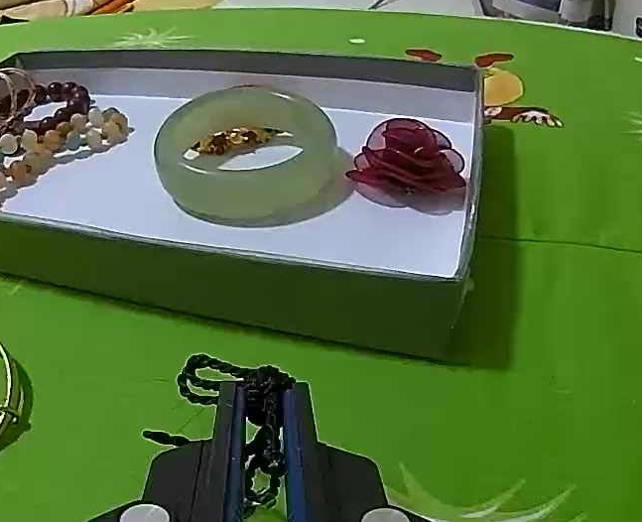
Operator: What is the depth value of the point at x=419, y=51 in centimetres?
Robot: 40.3
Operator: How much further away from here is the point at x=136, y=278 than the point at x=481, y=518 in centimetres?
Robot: 5.3
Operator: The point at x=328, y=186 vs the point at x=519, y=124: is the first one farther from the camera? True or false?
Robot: False
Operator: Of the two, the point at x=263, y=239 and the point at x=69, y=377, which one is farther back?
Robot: point at x=263, y=239
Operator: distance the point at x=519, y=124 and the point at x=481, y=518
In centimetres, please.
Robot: 22.6
